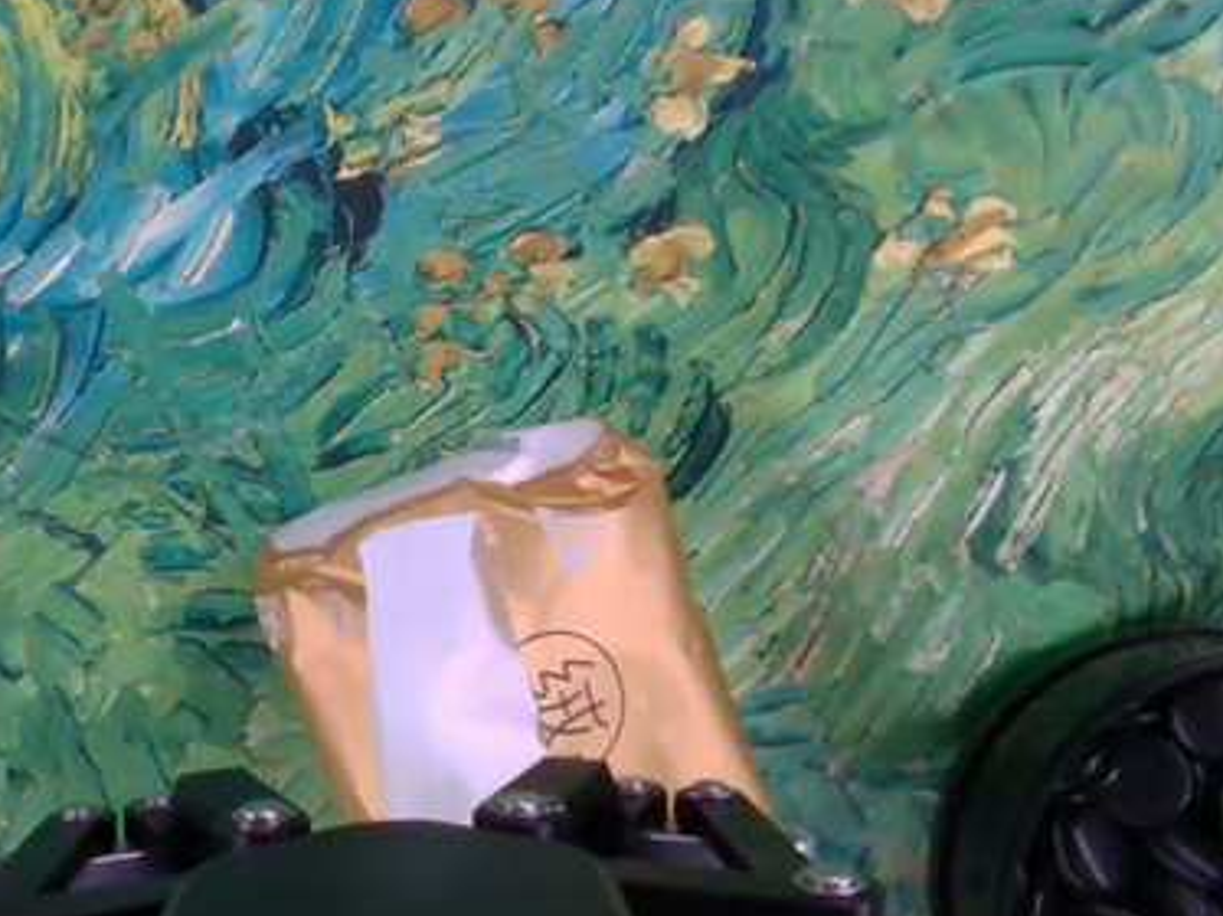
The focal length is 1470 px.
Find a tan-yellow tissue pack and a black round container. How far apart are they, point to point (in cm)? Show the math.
Tan-yellow tissue pack: pixel (479, 616), depth ≈ 30.8 cm
Black round container: pixel (1031, 793), depth ≈ 33.7 cm
Difference across the image ≈ 13.4 cm
Depth difference = 33.7 - 30.8 = 2.9 cm
Total distance = √(difference across the image² + depth difference²) = √(13.4² + 2.9²) = 13.7 cm
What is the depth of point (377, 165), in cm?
37.7
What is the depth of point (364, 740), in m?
0.33
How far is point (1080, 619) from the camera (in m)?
0.38
